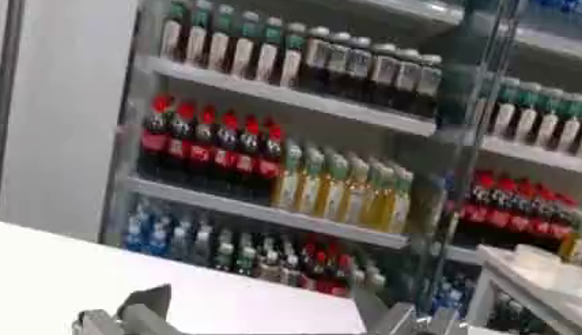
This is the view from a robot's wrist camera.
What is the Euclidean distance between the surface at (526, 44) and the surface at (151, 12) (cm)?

114.8

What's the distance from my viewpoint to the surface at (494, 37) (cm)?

129.7

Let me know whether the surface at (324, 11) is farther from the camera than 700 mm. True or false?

True.

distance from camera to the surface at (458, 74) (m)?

1.407

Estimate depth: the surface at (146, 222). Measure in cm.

144.2

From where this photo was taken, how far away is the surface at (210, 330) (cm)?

49.2

